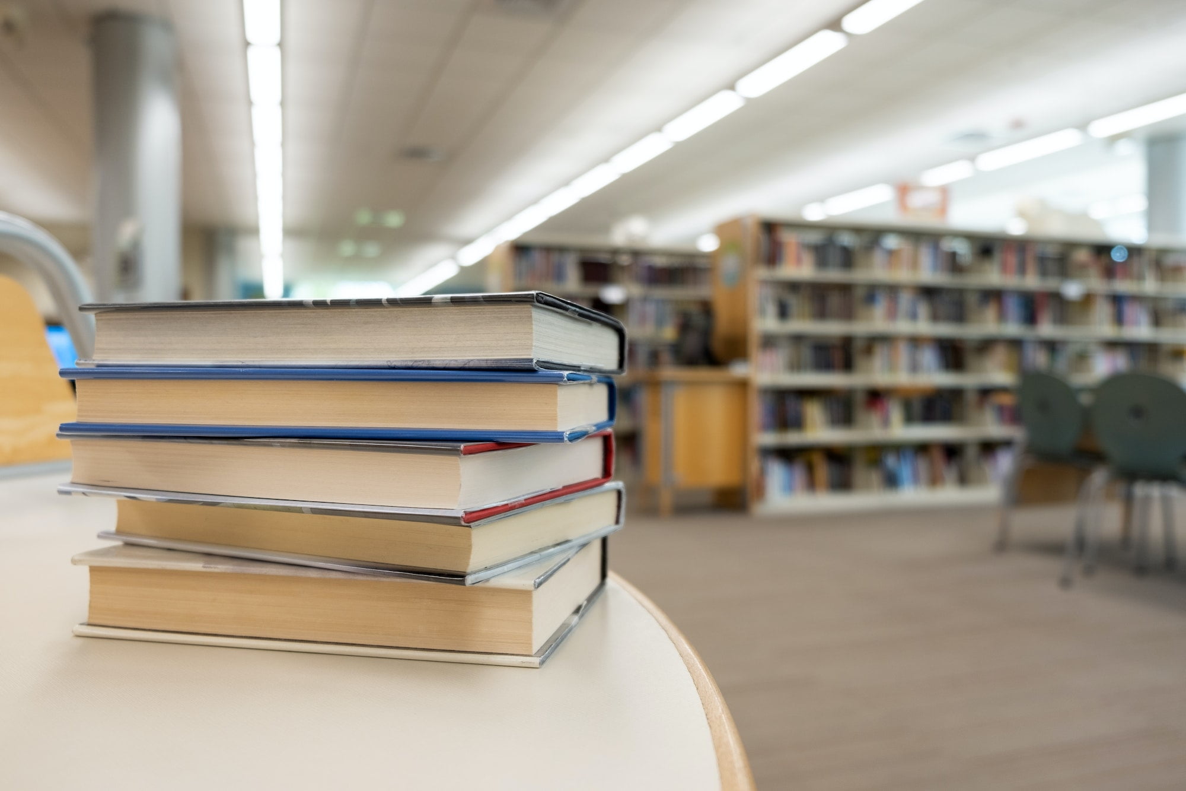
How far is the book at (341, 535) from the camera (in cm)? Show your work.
Opposite edges: (99, 535), (612, 531)
Actual size ≈ 28.1 cm
Apparent size = √((612 − 99)² + (535 − 531)²) = 513 px
Focal length ≈ 780 px
Depth = focal length × actual size ÷ apparent size = 780 × 28.1 ÷ 513 = 42.7 cm
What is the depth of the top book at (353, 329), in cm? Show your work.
Opposite edges: (95, 325), (625, 332)
Actual size ≈ 29.0 cm
Apparent size = √((625 − 95)² + (332 − 325)²) = 530 px
Depth = focal length × actual size ÷ apparent size = 780 × 29.0 ÷ 530 = 42.7 cm
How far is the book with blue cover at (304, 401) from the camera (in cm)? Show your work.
Opposite edges: (76, 404), (615, 404)
Actual size ≈ 29.1 cm
Apparent size = 615 − 76 = 539 px
Depth = focal length × actual size ÷ apparent size = 780 × 29.1 ÷ 539 = 42.1 cm
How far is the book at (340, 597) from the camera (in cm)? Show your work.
Opposite edges: (89, 603), (588, 600)
Actual size ≈ 27.0 cm
Apparent size = √((588 − 89)² + (603 − 600)²) = 499 px
Depth = focal length × actual size ÷ apparent size = 780 × 27.0 ÷ 499 = 42.2 cm
